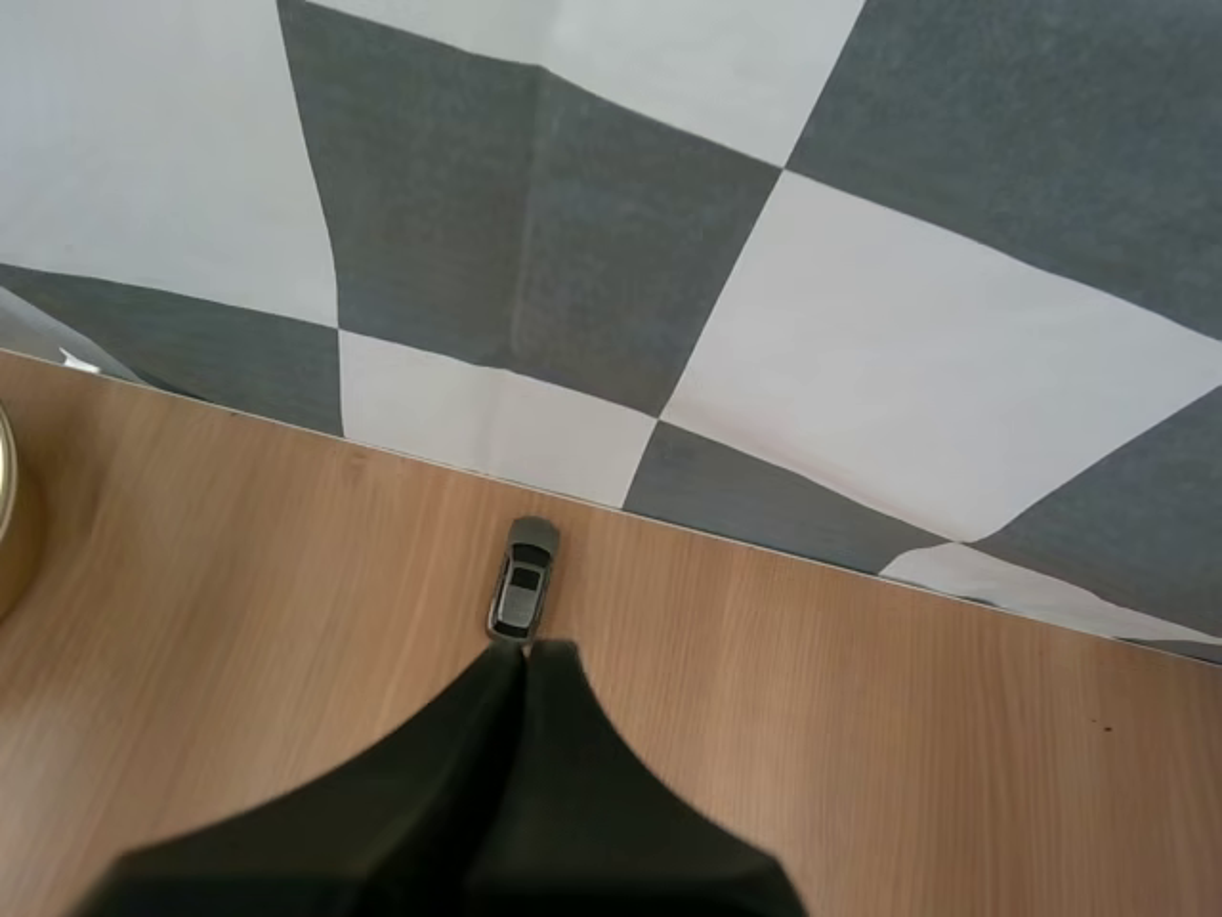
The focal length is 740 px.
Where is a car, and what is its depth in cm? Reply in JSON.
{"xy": [531, 549], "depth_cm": 38.5}
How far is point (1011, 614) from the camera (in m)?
0.442
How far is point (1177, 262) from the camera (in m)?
0.207
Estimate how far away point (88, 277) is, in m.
0.332
